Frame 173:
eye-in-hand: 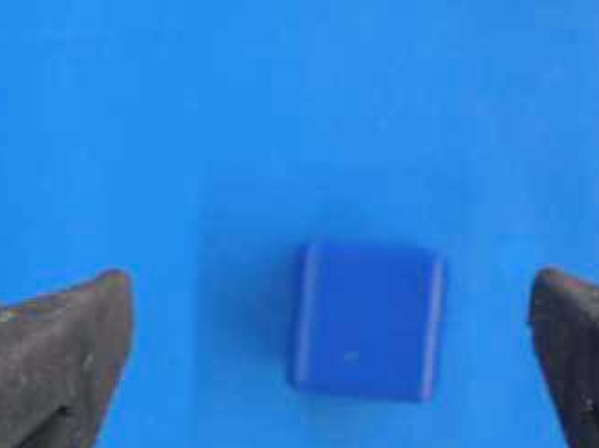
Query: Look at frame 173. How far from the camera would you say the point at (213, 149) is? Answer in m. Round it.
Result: 0.34 m
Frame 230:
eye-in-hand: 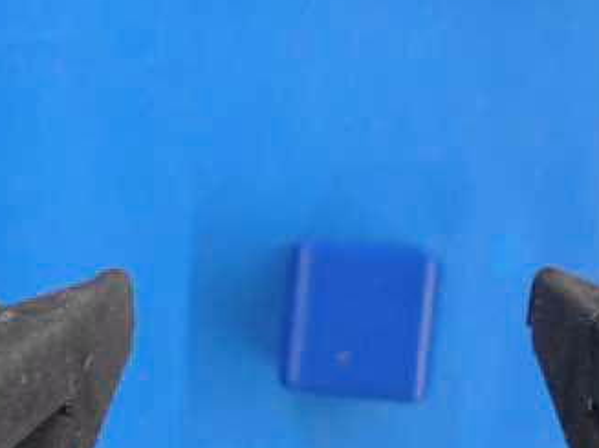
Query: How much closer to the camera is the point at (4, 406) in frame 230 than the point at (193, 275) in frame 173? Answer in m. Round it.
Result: 0.22 m
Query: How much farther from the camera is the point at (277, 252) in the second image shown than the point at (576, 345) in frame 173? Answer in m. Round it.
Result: 0.20 m
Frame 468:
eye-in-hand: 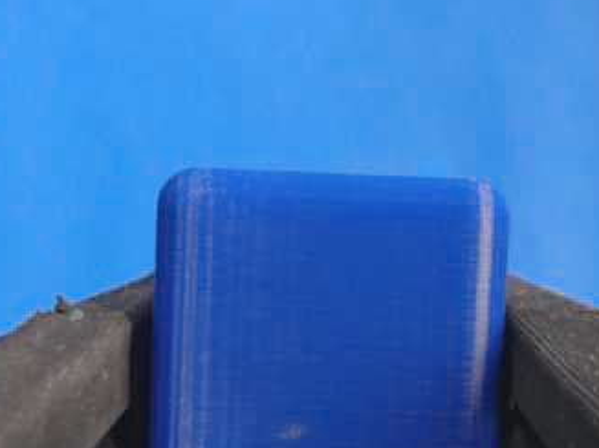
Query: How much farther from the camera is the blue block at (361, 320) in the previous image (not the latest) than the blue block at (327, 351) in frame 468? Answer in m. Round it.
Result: 0.17 m
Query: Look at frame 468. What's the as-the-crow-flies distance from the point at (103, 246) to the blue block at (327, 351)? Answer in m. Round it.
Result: 0.24 m
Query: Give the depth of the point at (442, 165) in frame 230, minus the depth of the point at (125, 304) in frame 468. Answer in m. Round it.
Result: 0.20 m
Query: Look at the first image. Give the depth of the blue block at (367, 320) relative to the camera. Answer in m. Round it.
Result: 0.31 m
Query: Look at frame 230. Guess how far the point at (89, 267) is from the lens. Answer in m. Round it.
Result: 0.34 m
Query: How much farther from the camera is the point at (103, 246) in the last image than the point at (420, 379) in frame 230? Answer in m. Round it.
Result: 0.06 m
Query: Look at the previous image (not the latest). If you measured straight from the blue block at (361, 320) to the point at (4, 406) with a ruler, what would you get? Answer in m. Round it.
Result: 0.20 m
